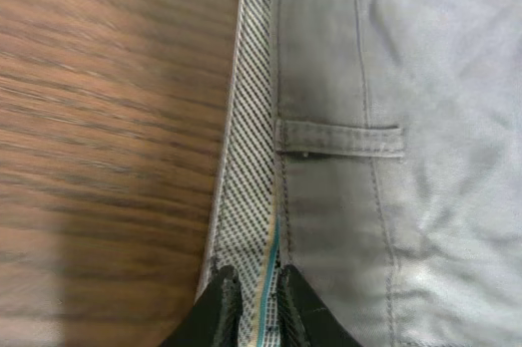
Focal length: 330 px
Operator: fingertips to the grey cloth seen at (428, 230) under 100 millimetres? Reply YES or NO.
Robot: YES
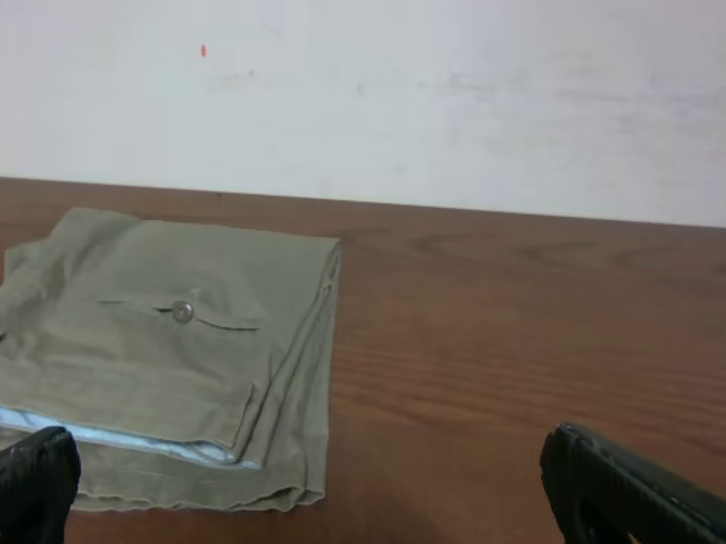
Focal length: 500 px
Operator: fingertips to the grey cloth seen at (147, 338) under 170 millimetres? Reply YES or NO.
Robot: NO
